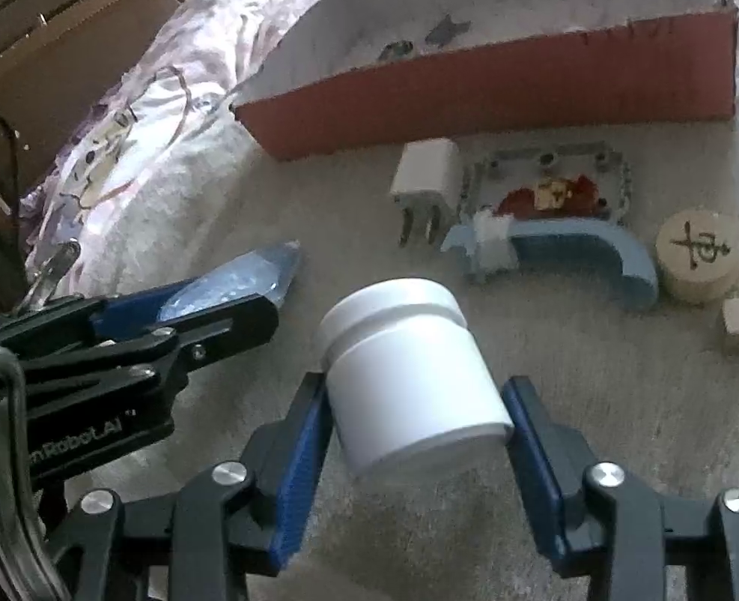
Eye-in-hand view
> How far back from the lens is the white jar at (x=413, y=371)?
9.8 centimetres.
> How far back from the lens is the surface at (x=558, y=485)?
7.1 centimetres.
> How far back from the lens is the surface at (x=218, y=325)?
15.2 centimetres.
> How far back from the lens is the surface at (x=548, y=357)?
13.7 centimetres.
